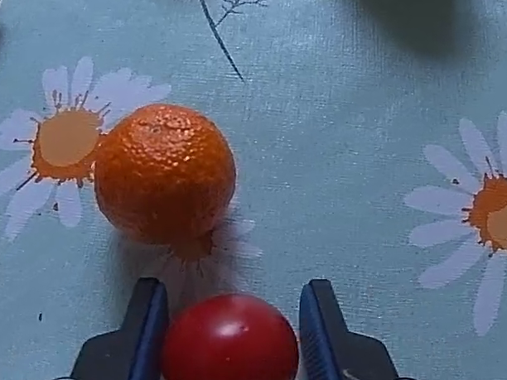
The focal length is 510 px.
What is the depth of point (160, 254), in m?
0.14
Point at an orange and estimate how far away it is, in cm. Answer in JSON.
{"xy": [166, 172], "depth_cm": 11.5}
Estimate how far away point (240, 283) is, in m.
0.13
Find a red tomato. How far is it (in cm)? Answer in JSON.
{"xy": [229, 352], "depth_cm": 10.0}
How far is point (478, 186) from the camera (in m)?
0.14
